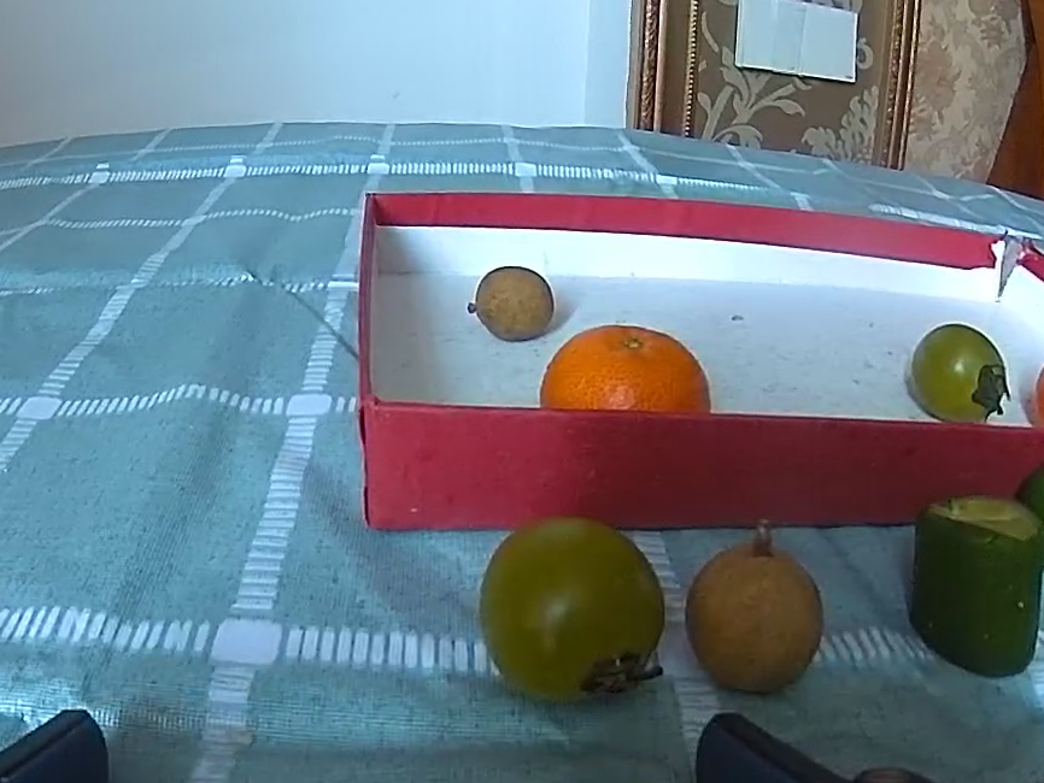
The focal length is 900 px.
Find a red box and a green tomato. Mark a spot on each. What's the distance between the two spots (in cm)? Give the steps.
Red box: pixel (804, 312), depth ≈ 33.6 cm
Green tomato: pixel (570, 600), depth ≈ 15.3 cm
Offset in the image plane ≈ 16.7 cm
Depth offset = 33.6 − 15.3 = 18.3 cm
Distance = √(offset in the image plane² + depth offset²) = √(16.7² + 18.3²) = 24.8 cm
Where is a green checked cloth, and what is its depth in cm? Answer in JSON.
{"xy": [15, 448], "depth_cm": 25.0}
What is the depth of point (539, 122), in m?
0.930
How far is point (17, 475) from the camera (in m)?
0.236
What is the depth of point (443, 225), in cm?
35.4
